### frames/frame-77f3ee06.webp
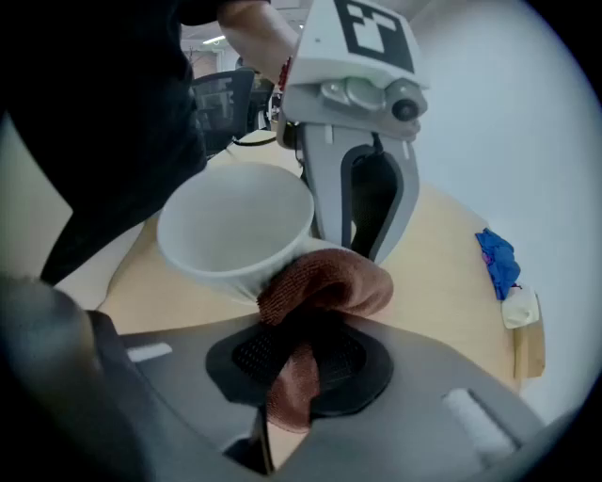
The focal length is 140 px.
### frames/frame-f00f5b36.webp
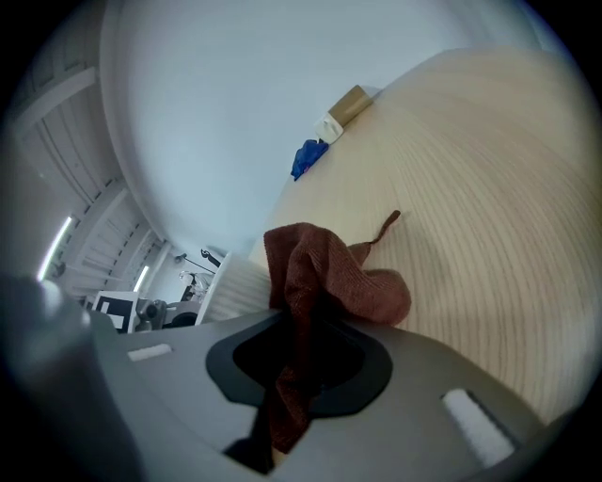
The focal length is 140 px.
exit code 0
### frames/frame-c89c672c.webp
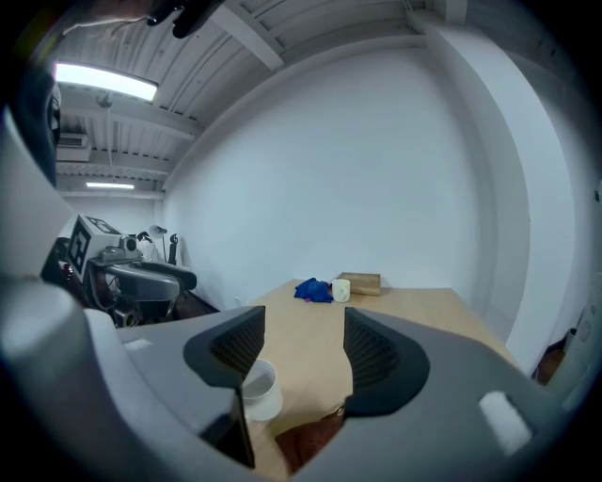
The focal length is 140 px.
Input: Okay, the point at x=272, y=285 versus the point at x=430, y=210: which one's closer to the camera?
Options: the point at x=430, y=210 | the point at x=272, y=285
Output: the point at x=430, y=210
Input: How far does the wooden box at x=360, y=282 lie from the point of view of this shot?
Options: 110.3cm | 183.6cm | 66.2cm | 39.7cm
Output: 66.2cm
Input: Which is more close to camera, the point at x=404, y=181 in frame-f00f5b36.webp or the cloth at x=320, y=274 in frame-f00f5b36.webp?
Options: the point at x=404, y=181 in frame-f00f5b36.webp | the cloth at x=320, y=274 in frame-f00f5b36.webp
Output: the cloth at x=320, y=274 in frame-f00f5b36.webp
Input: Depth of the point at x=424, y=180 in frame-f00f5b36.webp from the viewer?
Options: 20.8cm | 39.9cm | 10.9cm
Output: 10.9cm
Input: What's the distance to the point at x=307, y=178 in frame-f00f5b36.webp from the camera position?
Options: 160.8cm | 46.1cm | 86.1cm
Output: 46.1cm
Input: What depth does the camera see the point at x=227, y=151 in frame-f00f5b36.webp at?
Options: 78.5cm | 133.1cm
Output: 78.5cm
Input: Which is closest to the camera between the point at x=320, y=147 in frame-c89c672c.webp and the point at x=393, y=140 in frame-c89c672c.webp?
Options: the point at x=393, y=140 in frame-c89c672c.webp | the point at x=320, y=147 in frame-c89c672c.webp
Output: the point at x=393, y=140 in frame-c89c672c.webp
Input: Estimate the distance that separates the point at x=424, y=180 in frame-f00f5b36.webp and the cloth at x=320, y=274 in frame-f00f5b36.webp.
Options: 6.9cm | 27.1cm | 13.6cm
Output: 13.6cm
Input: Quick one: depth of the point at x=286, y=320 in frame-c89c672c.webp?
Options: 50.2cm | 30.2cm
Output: 50.2cm
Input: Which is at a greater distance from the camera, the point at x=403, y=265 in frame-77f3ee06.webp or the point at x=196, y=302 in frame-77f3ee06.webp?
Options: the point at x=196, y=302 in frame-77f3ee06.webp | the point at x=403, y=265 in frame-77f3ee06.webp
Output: the point at x=403, y=265 in frame-77f3ee06.webp
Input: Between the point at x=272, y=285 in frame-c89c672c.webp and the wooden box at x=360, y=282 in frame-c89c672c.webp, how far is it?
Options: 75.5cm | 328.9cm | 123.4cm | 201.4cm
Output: 75.5cm
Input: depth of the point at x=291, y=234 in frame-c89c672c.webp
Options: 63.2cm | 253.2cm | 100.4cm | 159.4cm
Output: 100.4cm
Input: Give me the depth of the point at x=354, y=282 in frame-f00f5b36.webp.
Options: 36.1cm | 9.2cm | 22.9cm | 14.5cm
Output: 9.2cm
